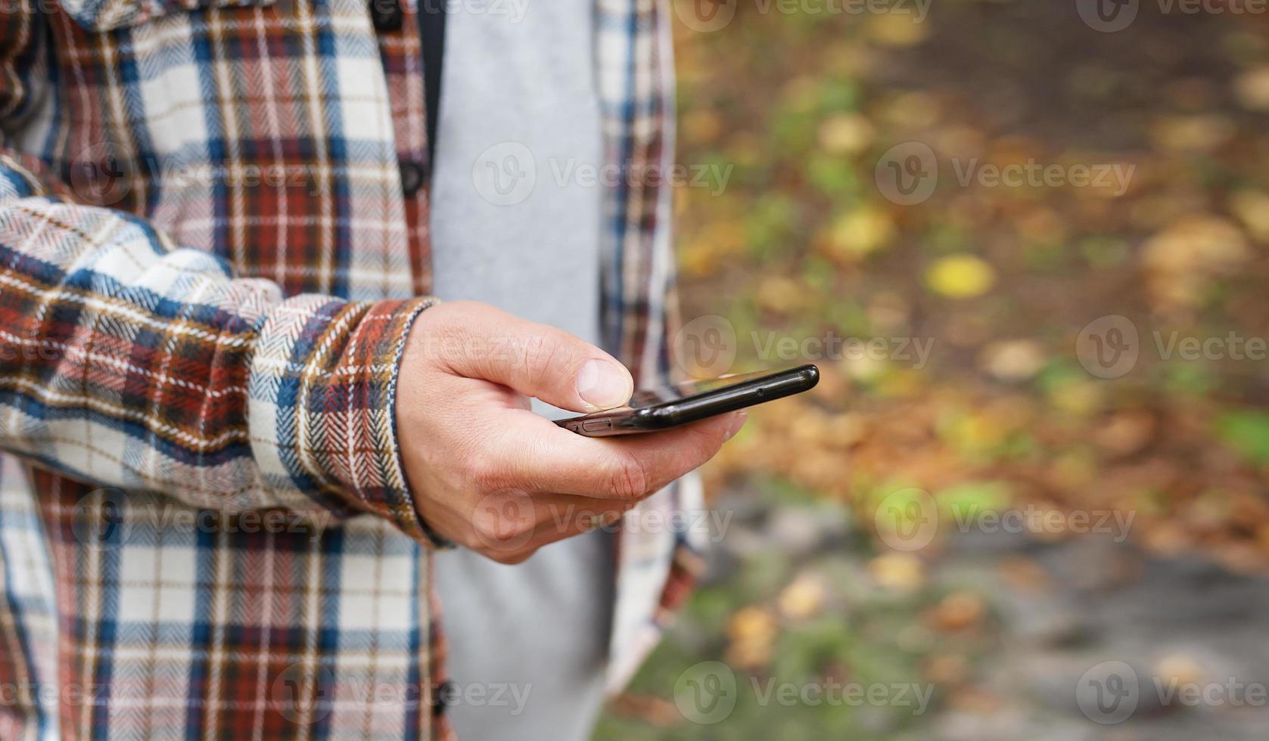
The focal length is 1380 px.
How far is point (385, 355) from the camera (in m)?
0.696
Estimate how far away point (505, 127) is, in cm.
90.3
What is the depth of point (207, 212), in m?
0.814
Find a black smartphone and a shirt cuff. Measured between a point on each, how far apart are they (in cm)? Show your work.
Black smartphone: at (691, 401), depth ≈ 64.0 cm
Shirt cuff: at (335, 402), depth ≈ 70.1 cm
Offset in the image plane ≈ 17.8 cm
Depth offset = 70.1 − 64.0 = 6.1 cm
Total distance = √(offset in the image plane² + depth offset²) = √(17.8² + 6.1²) = 18.8 cm
